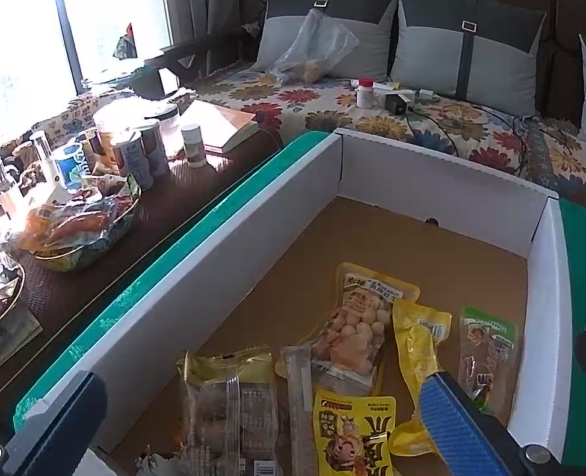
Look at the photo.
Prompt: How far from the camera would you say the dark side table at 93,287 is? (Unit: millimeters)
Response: 518 mm

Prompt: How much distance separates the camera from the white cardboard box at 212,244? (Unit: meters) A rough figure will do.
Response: 0.32 m

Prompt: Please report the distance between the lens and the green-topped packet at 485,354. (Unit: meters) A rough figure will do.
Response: 0.32 m

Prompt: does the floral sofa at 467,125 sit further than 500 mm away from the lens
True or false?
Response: true

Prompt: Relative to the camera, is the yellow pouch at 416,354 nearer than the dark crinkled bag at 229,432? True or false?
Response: false

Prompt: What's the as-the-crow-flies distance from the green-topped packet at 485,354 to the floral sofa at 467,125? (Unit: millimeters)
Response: 863 mm

